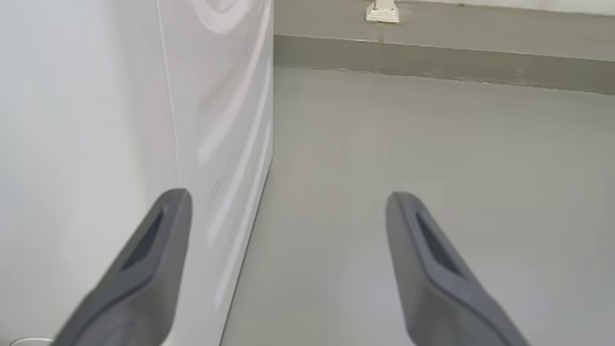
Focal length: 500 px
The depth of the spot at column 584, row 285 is 23.9 inches.
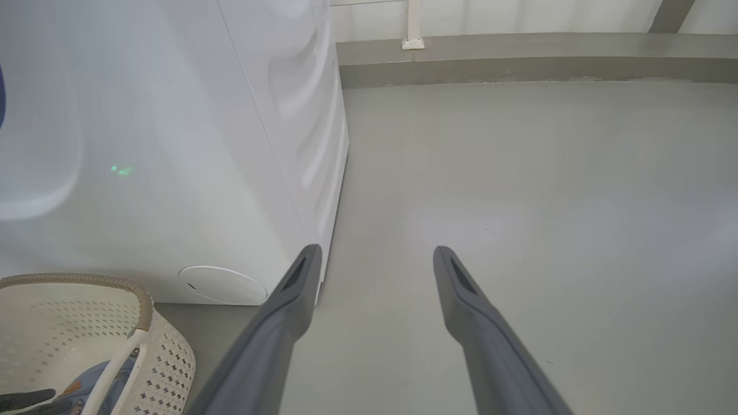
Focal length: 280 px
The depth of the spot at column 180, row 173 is 8.4 inches.
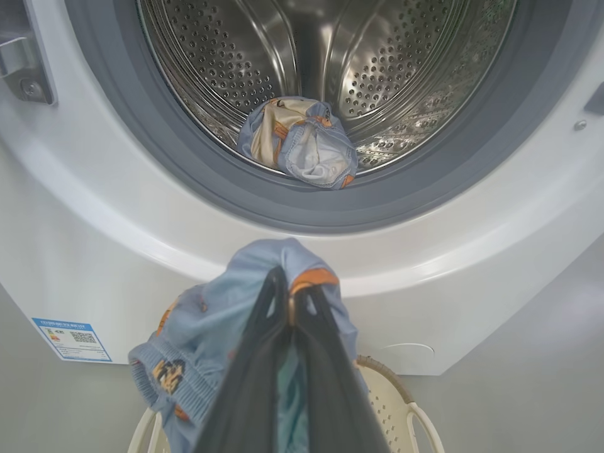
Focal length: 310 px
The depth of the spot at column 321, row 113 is 14.8 inches.
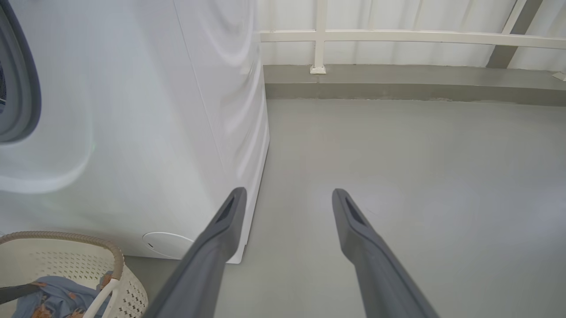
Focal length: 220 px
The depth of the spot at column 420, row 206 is 19.3 inches.
